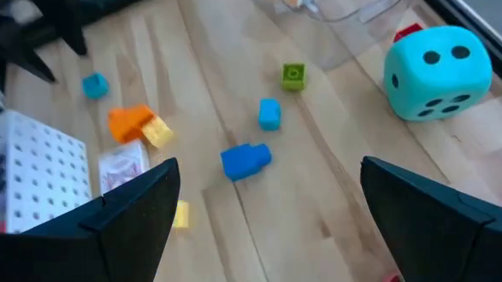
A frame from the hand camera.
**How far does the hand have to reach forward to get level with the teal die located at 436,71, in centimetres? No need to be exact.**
19

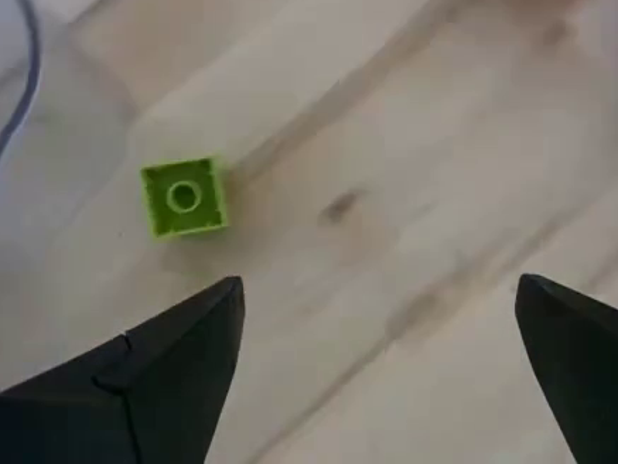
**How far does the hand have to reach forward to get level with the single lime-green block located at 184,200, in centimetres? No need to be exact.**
9

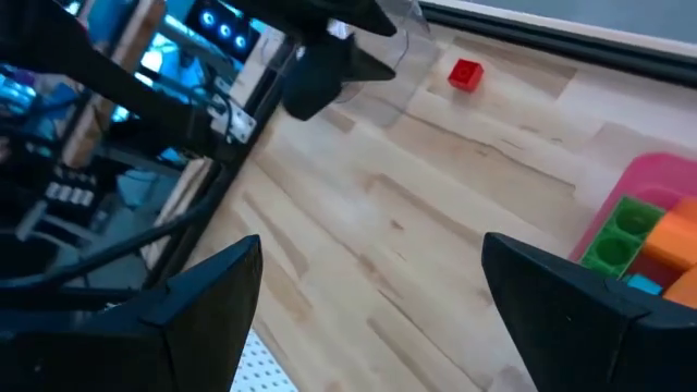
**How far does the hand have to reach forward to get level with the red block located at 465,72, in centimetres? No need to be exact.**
38

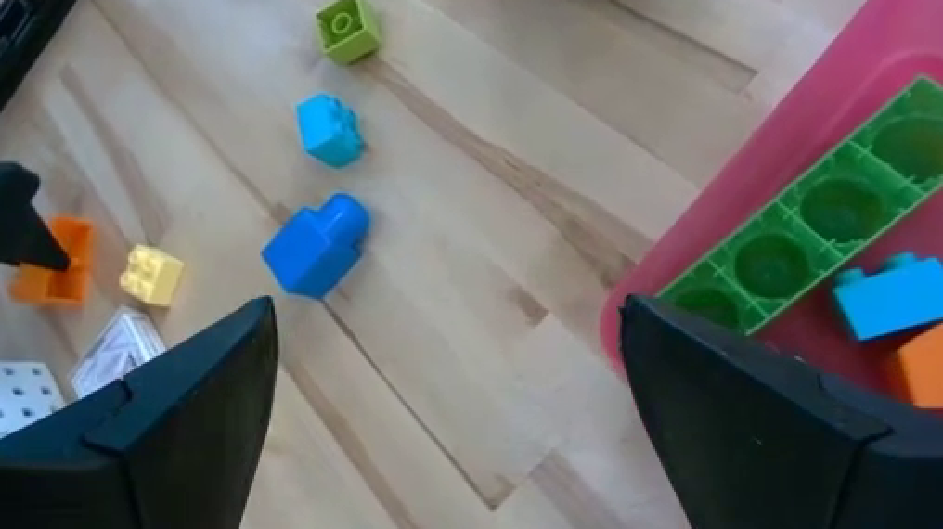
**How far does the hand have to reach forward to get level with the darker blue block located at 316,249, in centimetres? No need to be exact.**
20

